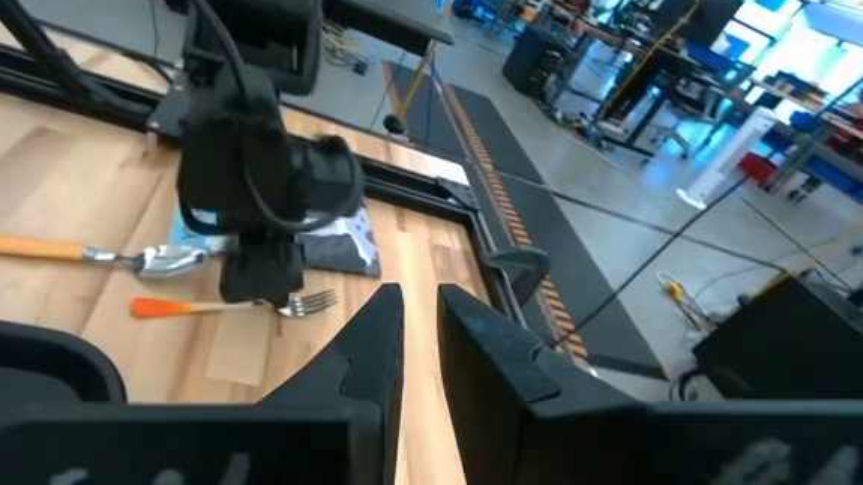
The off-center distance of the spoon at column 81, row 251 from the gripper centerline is 26.0 centimetres left.
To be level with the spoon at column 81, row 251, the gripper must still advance 27.3 centimetres.
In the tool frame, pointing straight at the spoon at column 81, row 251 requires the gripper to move down.
